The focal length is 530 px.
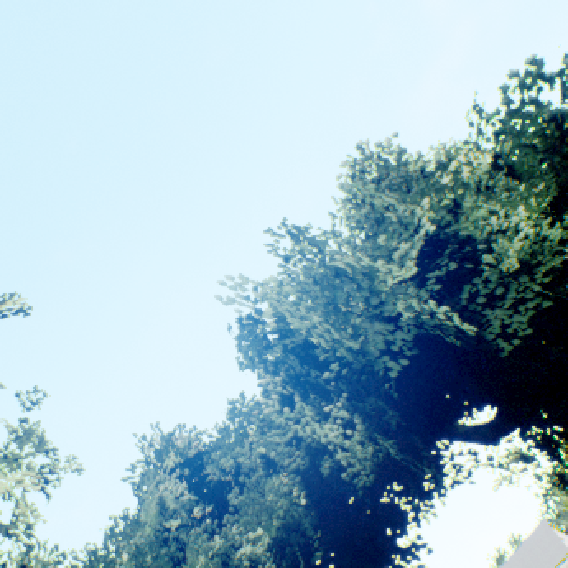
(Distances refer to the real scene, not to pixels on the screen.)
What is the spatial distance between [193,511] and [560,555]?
156ft

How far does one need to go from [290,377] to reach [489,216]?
11.3m

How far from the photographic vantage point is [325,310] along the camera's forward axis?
1843 centimetres

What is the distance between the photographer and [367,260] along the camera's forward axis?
20117mm

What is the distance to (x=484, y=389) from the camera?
2460 cm

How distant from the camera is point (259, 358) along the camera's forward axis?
32158mm

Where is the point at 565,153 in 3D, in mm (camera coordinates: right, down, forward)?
(10757, -4948, 23765)

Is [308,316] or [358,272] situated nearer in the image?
[308,316]

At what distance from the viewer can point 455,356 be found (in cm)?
2030

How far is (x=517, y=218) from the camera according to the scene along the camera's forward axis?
2034 centimetres

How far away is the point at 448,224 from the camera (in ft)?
69.2

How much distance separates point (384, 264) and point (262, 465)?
3035cm

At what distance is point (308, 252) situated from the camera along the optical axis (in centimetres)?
3539

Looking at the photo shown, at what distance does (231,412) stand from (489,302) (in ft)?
116

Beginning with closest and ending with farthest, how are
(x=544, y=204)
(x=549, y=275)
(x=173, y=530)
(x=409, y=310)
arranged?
1. (x=409, y=310)
2. (x=549, y=275)
3. (x=544, y=204)
4. (x=173, y=530)

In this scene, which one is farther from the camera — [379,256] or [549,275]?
[379,256]

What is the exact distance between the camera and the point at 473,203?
23640 millimetres

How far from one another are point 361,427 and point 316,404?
304 centimetres

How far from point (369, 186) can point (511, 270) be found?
36.5 feet

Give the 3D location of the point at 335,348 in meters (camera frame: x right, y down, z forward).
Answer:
(1.62, 2.28, 18.54)

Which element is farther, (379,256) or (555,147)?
(555,147)

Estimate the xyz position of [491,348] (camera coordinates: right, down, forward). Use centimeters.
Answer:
(669, 226, 1899)

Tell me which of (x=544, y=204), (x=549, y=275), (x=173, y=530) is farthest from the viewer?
(x=173, y=530)
